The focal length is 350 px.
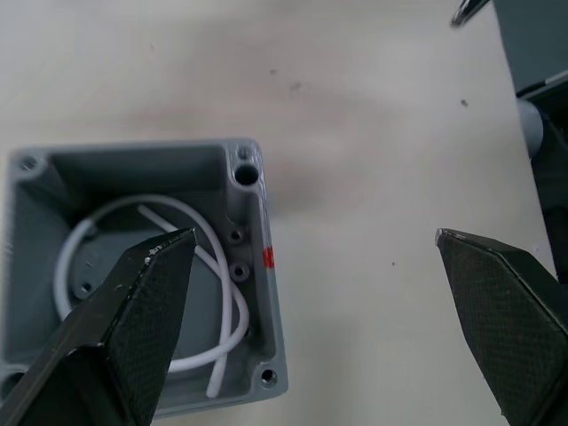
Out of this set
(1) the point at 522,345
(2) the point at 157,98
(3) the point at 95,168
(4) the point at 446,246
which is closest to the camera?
(1) the point at 522,345

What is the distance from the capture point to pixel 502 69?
0.208 m

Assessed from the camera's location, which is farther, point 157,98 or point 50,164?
point 157,98

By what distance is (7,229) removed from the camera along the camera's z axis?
0.330ft

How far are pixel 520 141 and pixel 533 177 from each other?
22 mm

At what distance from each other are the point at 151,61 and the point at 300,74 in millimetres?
72

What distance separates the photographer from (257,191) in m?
0.110

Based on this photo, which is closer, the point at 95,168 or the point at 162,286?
the point at 162,286

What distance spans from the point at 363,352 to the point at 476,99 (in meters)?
0.153

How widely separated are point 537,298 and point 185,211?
11.5cm

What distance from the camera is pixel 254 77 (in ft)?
0.565

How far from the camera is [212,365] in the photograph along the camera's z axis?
0.125m

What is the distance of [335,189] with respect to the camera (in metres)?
0.162

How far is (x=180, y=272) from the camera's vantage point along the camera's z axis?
3.49 inches

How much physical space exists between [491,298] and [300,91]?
13.2 cm

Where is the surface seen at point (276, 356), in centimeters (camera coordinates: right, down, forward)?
(-0.3, 4.4, 10.5)

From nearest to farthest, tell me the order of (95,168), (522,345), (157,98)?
(522,345) < (95,168) < (157,98)

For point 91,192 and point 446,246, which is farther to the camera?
point 91,192

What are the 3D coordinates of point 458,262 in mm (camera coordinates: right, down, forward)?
(44, 13, 90)

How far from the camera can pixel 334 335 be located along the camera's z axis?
13.9 cm

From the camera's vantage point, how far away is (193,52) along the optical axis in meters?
0.170

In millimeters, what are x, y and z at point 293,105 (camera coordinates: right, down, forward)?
(4, -52, 172)

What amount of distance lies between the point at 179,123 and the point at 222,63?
0.127ft
